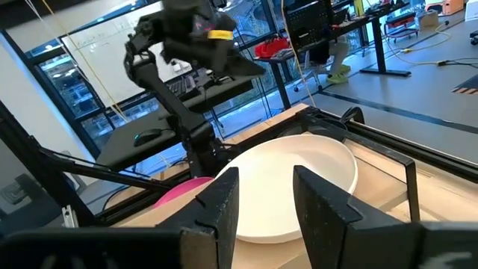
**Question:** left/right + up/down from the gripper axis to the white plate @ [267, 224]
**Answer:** right: 1.3 cm, then down: 12.2 cm

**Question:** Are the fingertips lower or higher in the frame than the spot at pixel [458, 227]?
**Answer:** higher

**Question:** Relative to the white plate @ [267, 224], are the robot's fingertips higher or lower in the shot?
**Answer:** higher

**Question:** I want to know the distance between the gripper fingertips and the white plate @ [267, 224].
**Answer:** approx. 16.5 cm

